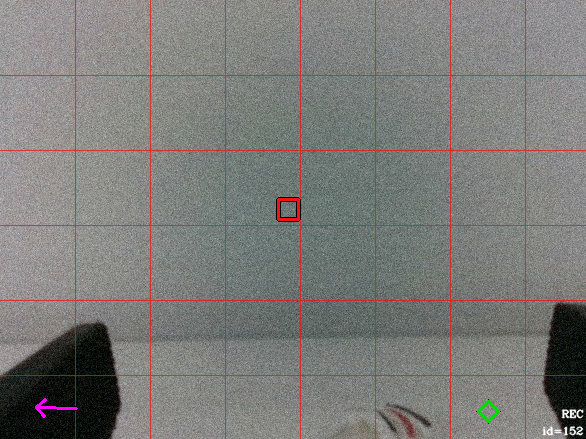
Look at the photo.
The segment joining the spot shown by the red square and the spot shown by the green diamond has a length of 11.7 inches.
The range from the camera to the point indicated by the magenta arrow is 3.6 inches.
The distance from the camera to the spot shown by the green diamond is 19.0 inches.
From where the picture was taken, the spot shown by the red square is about 25.1 inches away.
